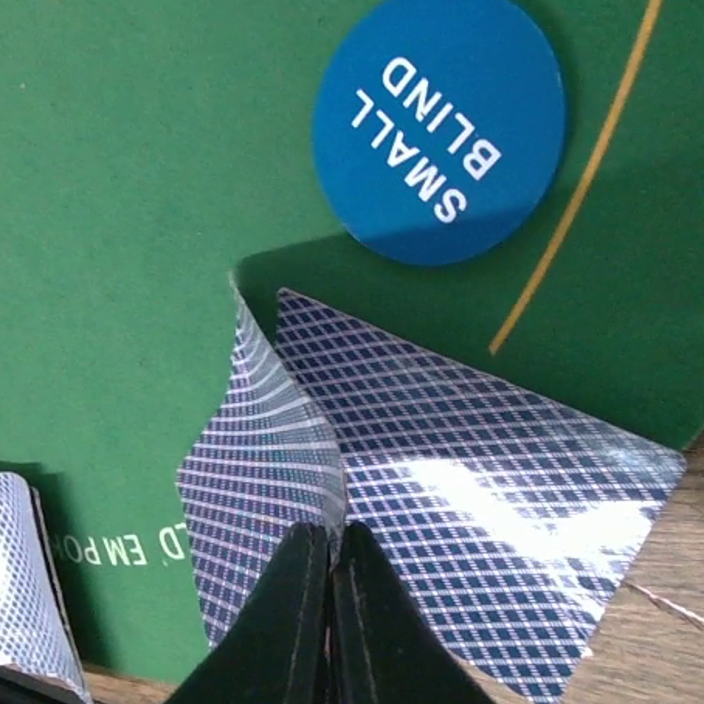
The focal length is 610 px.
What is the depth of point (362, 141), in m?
0.118
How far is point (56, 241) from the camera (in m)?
0.177
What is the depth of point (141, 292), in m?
0.163
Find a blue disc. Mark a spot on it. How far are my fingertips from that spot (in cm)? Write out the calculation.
Where the fingertips would meet: at (329, 559), depth: about 9.5 cm
Blue disc: at (441, 117), depth: about 10.9 cm
Forward = object depth - fingertip depth = 10.9 - 9.5 = 1.4 cm
Right of the fingertips: about 2.0 cm
Down from the fingertips: about -7.5 cm
Distance = sqrt(forward^2 + right^2 + down^2) = sqrt(1.4^2 + 2.0^2 + (-7.5)^2) = 7.9 cm
